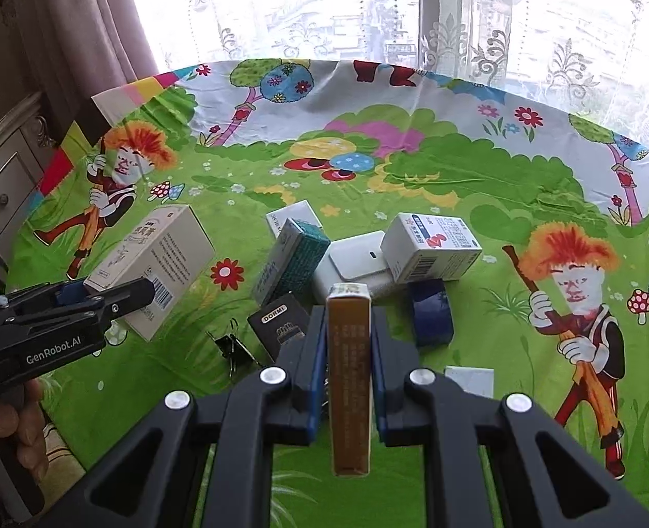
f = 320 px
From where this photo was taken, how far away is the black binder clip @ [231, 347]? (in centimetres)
It's about 23 centimetres away.
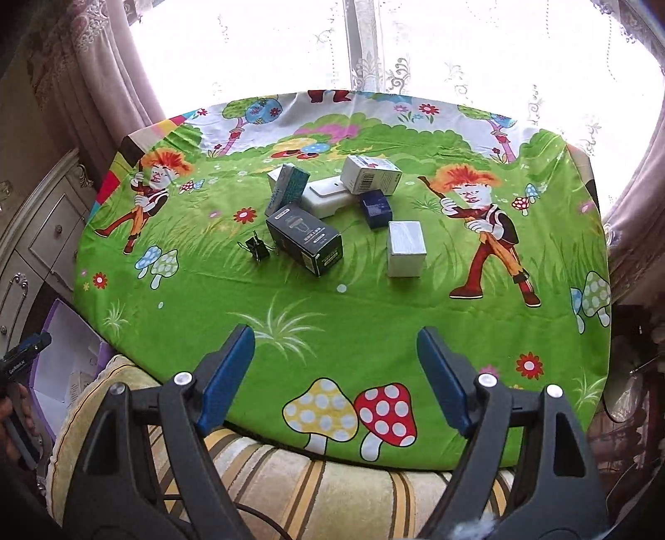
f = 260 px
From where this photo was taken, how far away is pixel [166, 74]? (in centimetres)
It's about 51 centimetres away.
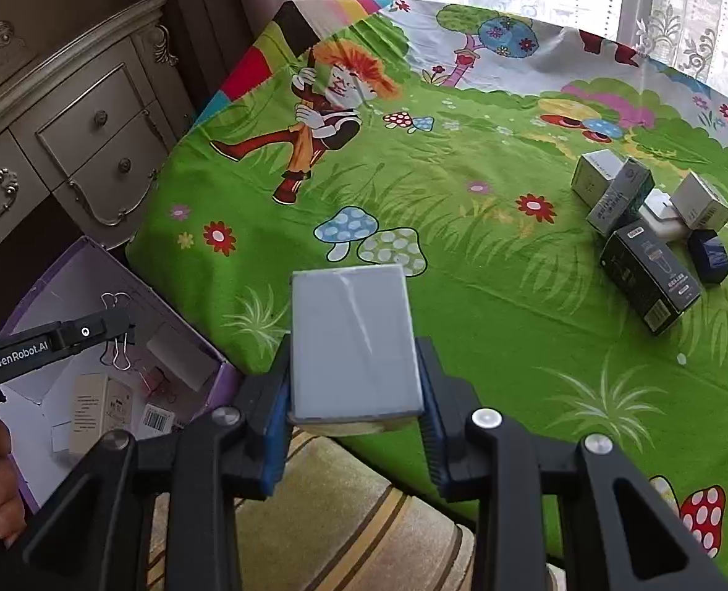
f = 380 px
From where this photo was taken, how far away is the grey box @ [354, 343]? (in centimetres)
It's about 10 centimetres away.
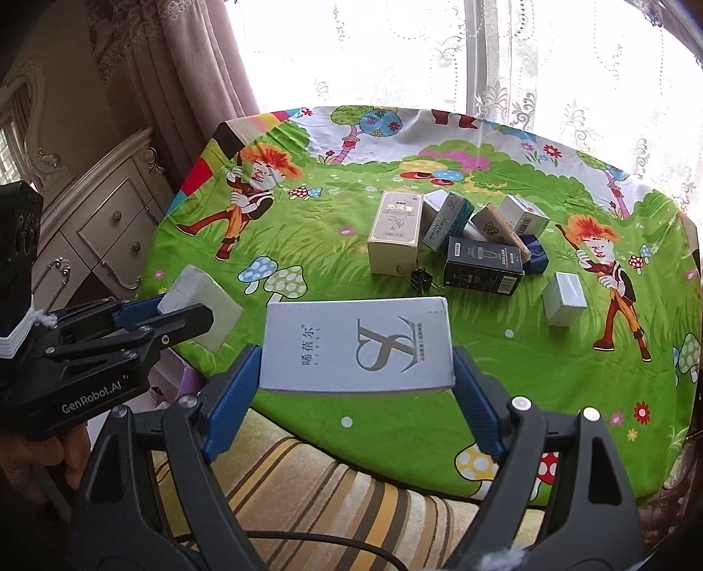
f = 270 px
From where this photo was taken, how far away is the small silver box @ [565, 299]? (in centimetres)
It's about 21 centimetres away.
